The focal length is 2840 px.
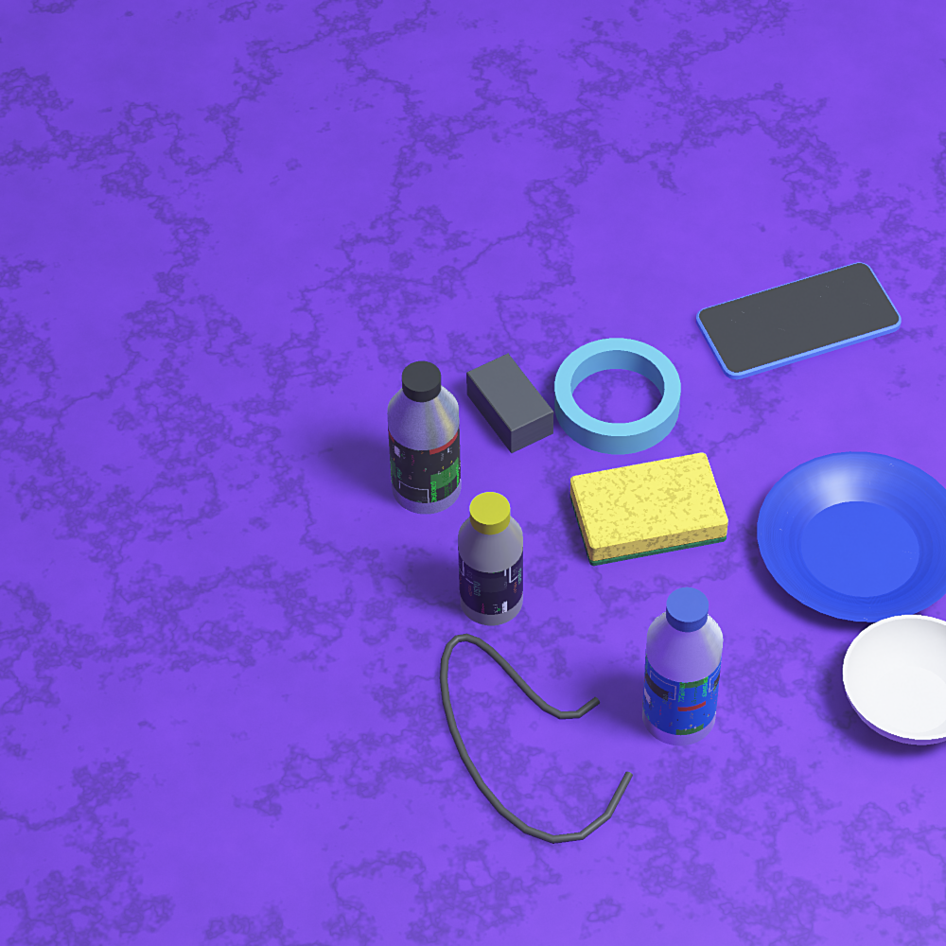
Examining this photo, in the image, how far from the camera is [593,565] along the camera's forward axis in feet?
7.26

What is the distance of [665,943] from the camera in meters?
2.02

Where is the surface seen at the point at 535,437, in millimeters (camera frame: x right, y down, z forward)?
(51, -28, 2284)

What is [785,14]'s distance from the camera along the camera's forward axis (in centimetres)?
258.0

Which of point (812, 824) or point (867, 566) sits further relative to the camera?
point (867, 566)

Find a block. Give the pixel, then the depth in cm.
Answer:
[510,403], 227.5 cm

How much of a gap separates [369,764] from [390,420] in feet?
0.88

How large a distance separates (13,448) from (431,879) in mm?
522

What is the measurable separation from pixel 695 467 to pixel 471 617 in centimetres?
21.7

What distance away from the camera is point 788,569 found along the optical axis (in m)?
2.19

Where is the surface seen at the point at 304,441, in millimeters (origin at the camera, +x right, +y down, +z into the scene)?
(-136, -26, 2293)

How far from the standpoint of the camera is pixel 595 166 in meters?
2.47

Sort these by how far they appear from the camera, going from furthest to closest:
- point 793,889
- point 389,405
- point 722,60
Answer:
point 722,60
point 389,405
point 793,889

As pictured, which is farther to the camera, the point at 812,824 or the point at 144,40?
the point at 144,40

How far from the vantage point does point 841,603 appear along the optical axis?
2.18 meters

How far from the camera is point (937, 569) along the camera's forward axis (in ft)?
7.19

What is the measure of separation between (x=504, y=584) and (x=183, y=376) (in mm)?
364

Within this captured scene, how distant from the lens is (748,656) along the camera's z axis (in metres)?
2.16
